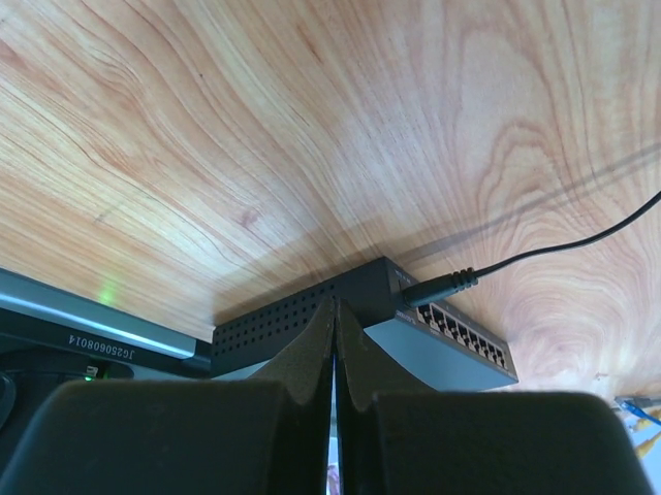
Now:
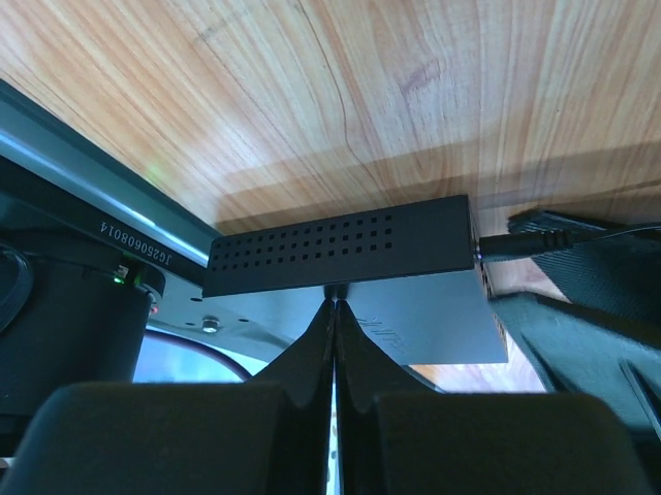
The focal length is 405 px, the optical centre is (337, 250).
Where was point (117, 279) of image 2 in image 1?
[88, 379]
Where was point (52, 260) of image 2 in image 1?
[34, 372]
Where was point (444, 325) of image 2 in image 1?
hidden
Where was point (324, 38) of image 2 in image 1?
[174, 208]
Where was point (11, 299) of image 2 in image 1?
[2, 409]
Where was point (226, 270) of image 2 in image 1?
moved
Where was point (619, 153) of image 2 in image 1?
[423, 233]
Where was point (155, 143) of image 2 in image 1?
[93, 278]
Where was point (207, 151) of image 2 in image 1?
[131, 277]
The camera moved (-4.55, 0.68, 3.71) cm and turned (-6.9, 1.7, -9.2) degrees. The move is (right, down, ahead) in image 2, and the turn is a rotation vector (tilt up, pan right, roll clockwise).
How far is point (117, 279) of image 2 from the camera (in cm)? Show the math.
Same point in image 1: (88, 379)
Lens distortion: small
Corrected for the turn = (88, 379) rotated by (6.9, -1.7, 9.2) degrees = (64, 288)
Parallax in x = 64 - 117 = -53 px
Pixels from centre = 64 - 337 = -273 px
Depth = (focal length * move right - pixels from centre * move ahead) / parallax = (405 * (-4.55) - (-273) * 3.71) / (-53) = (-1842.75 - (-1012.83)) / (-53) = -829.92 / (-53) = 15.7 cm
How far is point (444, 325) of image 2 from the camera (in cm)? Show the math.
Same point in image 1: hidden, so can't triangulate
Estimated depth ~ 16.4 cm
